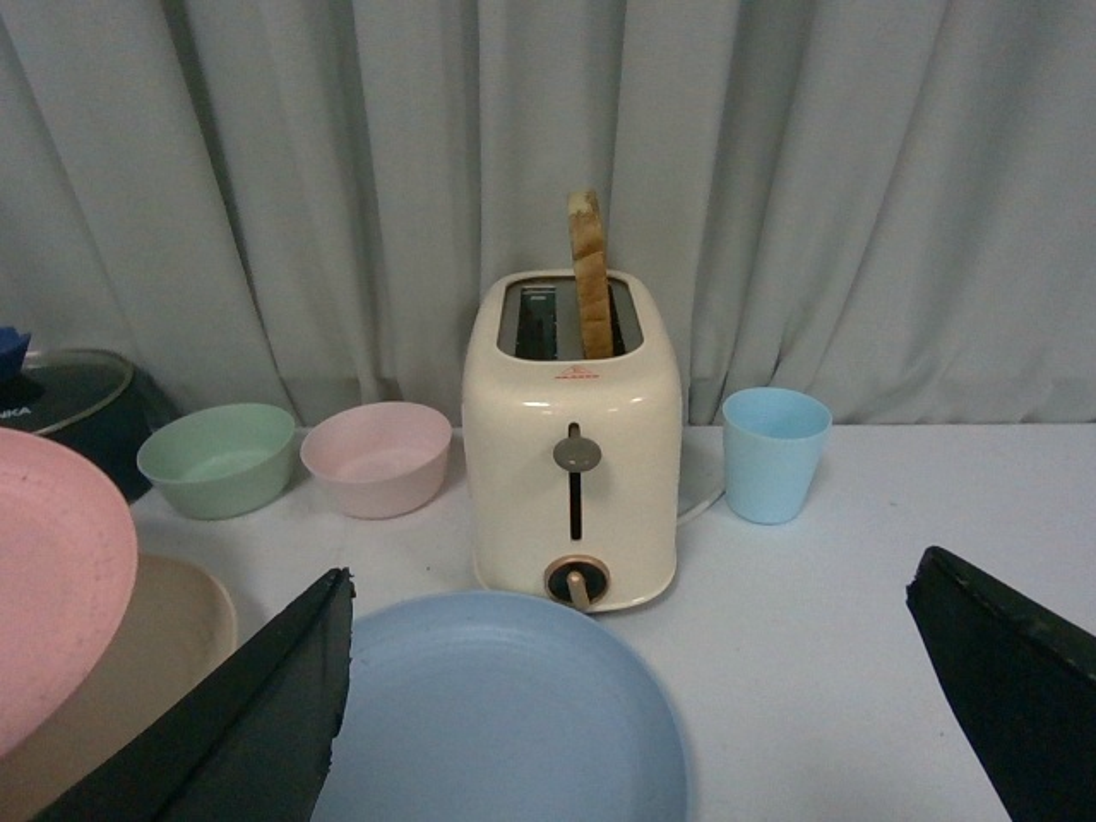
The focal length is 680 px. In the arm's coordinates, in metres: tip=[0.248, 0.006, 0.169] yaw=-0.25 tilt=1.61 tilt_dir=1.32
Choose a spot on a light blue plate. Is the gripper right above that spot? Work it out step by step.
Light blue plate: at (499, 709)
Going straight down, the gripper lands: below the image
Gap right in the image ~ -0.042 m
Gap up in the image ~ 0.177 m
Image right, in the arm's axes = (cos(yaw), sin(yaw)) = (cos(-0.25), sin(-0.25)) = (0.969, -0.247)
Image up, in the arm's axes = (-sin(yaw), cos(yaw)) = (0.247, 0.969)
Move = gap right * image right + gap up * image up = -0.042 * (0.969, -0.247) + 0.177 * (0.247, 0.969) = (0.003, 0.182) m
Target = tip + move = (0.248, 0.006) + (0.003, 0.182) = (0.251, 0.188) m
Length of the move = sqrt(0.003**2 + 0.182**2) = 0.182 m
Lined up (within 0.02 m)? 0.182 >= 0.02, so no
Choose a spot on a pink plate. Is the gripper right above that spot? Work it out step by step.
Pink plate: at (52, 574)
Going straight down, the gripper lands: below the image
Gap right in the image ~ -0.256 m
Gap up in the image ~ 0.179 m
Image right, in the arm's axes = (cos(yaw), sin(yaw)) = (cos(-0.25), sin(-0.25)) = (0.969, -0.247)
Image up, in the arm's axes = (-sin(yaw), cos(yaw)) = (0.247, 0.969)
Move = gap right * image right + gap up * image up = -0.256 * (0.969, -0.247) + 0.179 * (0.247, 0.969) = (-0.204, 0.237) m
Target = tip + move = (0.248, 0.006) + (-0.204, 0.237) = (0.044, 0.243) m
Length of the move = sqrt((-0.204)**2 + 0.237**2) = 0.313 m
Lined up (within 0.02 m)? 0.313 >= 0.02, so no
